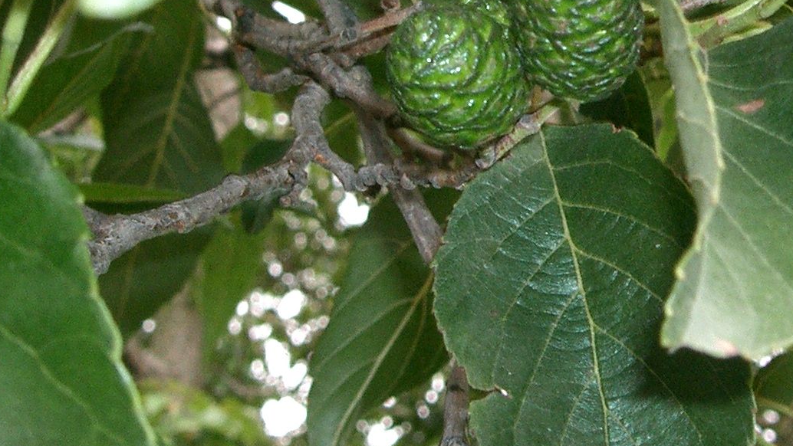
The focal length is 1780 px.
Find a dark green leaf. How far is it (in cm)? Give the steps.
Location: (774, 182)
Edge pixels: (768, 352), (781, 24)
Size in the image = √((781 − 768)² + (352 − 24)²) = 328 px
True size ≈ 3.3 cm
Depth = focal length × true size ÷ size in the image = 1780 × 3.3 ÷ 328 = 17.9 cm
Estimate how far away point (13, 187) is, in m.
0.177
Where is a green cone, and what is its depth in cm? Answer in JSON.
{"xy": [578, 16], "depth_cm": 21.5}
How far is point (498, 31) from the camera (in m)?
0.226
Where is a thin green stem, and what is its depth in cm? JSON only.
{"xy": [17, 25], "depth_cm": 19.6}
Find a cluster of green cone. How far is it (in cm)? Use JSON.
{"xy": [520, 43], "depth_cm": 22.5}
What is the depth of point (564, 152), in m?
0.238
